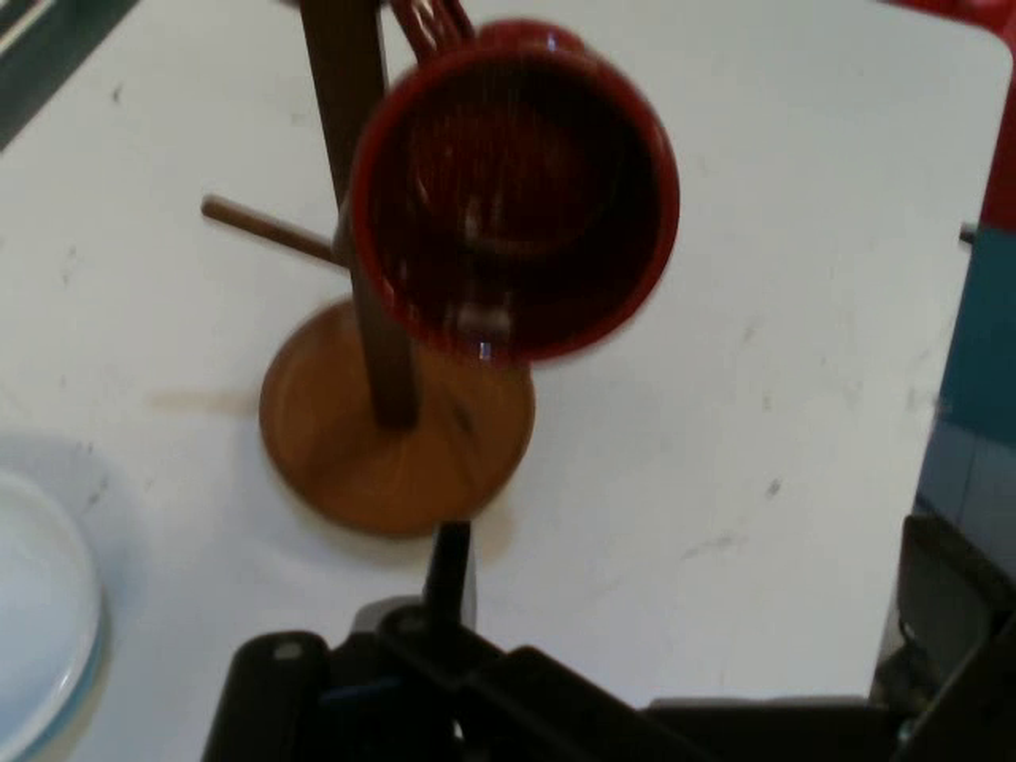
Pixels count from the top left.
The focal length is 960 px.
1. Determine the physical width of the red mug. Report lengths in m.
around 0.100 m
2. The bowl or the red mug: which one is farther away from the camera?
the bowl
